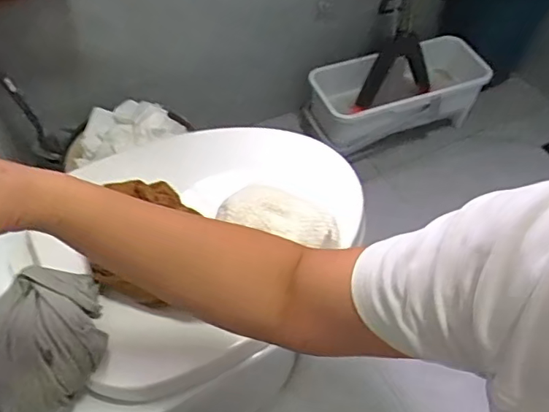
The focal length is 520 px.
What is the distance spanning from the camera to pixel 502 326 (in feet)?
0.863

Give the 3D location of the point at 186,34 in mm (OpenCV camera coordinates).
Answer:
(-215, -417, 1268)

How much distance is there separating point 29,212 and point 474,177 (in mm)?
1312

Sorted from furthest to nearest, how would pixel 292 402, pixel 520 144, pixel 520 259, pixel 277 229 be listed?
pixel 520 144 > pixel 292 402 > pixel 277 229 > pixel 520 259

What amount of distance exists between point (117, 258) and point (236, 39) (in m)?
1.059

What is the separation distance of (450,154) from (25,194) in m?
1.270

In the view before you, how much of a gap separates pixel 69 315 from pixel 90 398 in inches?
4.69

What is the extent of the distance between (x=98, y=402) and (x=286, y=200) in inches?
13.11

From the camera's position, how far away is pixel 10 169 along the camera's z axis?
32.3 cm

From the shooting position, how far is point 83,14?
3.915ft

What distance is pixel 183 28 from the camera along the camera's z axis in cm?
124.2

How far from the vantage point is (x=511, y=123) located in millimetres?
1483

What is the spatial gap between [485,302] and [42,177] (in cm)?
27.7

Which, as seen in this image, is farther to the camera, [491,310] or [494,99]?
[494,99]

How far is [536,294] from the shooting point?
0.816ft

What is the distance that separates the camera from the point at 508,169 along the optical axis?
143.7 cm

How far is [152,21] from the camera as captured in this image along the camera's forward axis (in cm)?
121.7

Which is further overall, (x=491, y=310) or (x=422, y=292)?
(x=422, y=292)

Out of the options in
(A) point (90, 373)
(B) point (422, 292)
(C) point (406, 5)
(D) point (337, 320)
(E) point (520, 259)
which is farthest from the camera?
(C) point (406, 5)

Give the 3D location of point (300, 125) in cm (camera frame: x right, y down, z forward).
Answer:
(7.1, -22.2, 142.9)

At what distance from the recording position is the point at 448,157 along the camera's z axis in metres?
1.415

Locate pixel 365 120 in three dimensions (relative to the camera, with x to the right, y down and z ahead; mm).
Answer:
(218, -204, 1249)

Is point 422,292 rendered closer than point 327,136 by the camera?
Yes
